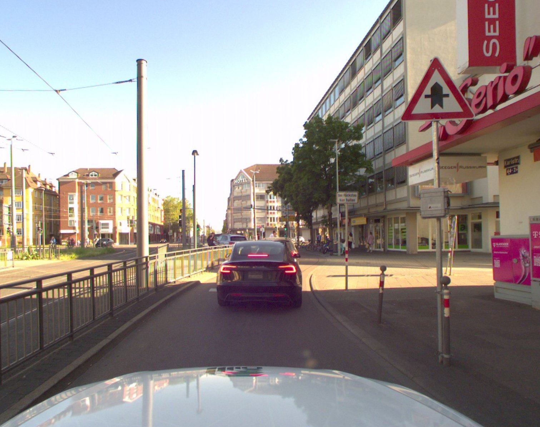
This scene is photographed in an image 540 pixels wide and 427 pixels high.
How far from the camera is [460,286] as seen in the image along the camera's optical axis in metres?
10.0

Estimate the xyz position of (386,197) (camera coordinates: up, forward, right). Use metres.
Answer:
(1.23, 30.49, 9.45)

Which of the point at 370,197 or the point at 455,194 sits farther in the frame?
the point at 370,197

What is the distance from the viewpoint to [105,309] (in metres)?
5.77

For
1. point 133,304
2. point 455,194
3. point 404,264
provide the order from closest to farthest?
point 133,304, point 404,264, point 455,194

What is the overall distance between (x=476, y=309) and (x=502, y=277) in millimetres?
1630

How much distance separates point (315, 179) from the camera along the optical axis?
30.4m

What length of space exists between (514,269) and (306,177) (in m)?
21.7

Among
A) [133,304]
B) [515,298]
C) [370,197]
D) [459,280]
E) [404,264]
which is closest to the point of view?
[133,304]

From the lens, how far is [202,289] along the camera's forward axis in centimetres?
959

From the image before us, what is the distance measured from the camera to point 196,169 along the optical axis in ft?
42.7

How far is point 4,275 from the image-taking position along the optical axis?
12687 millimetres

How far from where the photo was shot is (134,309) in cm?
630

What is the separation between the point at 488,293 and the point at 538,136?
3.55m

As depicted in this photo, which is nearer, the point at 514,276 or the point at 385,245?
the point at 514,276

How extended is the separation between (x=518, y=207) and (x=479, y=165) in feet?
4.13

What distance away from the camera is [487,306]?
7289mm

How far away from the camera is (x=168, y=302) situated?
25.0 ft

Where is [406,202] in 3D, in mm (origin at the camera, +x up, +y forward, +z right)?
(756, 27590, 9963)

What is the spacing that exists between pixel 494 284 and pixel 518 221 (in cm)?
144

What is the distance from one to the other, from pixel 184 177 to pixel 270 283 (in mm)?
20421

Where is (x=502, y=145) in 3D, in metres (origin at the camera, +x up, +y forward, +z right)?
(1.41, 8.22, 4.91)

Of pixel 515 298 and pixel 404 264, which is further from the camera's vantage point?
pixel 404 264
